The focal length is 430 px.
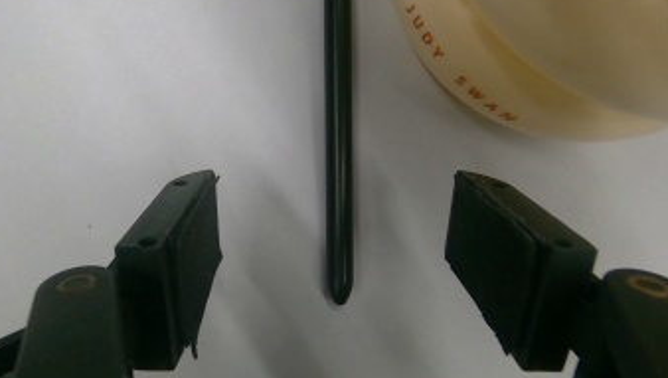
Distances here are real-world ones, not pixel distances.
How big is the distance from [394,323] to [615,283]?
0.067 meters

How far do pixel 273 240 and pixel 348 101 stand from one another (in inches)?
1.71

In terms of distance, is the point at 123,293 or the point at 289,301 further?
the point at 289,301

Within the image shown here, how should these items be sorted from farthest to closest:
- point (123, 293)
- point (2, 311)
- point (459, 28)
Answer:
point (2, 311), point (459, 28), point (123, 293)

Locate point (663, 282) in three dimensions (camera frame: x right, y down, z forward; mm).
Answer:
(50, 14, 70)

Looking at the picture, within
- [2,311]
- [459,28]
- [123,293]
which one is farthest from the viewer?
[2,311]

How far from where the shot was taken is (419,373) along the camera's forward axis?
0.127 m

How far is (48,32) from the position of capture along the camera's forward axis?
110mm

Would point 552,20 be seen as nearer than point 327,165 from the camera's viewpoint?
Yes

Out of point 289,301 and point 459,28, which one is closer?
point 459,28

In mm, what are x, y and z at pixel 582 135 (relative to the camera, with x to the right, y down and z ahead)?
(58, -13, 106)

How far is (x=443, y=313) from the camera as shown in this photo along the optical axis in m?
0.127

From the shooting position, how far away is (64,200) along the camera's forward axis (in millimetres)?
112

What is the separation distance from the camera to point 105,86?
0.370 ft

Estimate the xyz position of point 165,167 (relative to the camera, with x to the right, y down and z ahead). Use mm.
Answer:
(-47, -6, 115)

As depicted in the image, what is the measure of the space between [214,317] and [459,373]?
73mm

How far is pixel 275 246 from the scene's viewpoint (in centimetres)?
12.0

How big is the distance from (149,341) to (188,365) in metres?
0.059

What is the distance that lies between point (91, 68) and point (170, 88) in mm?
22

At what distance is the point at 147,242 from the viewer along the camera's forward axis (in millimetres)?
65

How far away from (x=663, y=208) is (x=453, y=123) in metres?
0.068

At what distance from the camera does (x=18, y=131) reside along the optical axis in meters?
0.110

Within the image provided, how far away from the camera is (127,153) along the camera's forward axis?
114 mm
